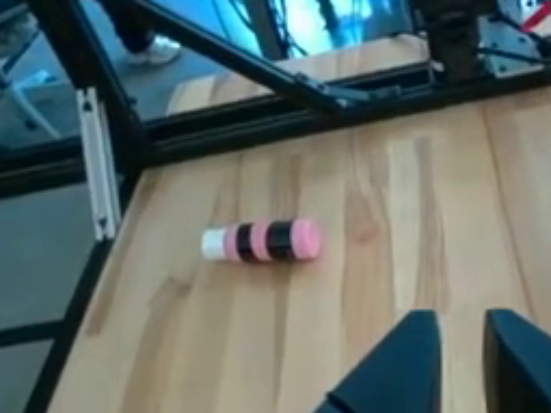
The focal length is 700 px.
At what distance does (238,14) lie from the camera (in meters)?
1.92

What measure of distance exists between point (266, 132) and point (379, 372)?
2.284 feet

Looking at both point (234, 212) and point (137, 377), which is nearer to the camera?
point (137, 377)

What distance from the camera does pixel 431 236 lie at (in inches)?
22.78

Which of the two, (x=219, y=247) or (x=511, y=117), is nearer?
(x=219, y=247)

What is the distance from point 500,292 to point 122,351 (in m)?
0.31

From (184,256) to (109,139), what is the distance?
176 millimetres

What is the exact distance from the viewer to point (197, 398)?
52.9 cm

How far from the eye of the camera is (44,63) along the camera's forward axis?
3.23 meters

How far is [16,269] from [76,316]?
180.3 centimetres

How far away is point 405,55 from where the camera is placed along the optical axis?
0.82 meters

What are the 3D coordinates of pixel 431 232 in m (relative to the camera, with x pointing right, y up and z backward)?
(0.132, -0.022, -0.583)

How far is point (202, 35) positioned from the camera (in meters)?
0.71

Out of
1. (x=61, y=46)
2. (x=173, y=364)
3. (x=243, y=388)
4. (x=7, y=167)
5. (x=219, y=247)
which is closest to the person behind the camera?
(x=243, y=388)

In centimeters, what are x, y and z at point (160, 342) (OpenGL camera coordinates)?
(-8.8, -10.9, -58.8)

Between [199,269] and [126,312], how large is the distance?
0.07 metres

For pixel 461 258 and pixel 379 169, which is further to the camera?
pixel 379 169

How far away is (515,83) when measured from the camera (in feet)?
2.28

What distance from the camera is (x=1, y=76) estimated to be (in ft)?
10.27

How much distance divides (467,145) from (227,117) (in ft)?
0.92

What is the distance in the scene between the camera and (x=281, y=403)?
0.50 m

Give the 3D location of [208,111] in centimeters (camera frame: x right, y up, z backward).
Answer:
(-7.0, 10.6, -81.7)

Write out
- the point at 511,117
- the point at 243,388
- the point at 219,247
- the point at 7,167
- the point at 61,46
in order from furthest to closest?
the point at 7,167 → the point at 61,46 → the point at 511,117 → the point at 219,247 → the point at 243,388
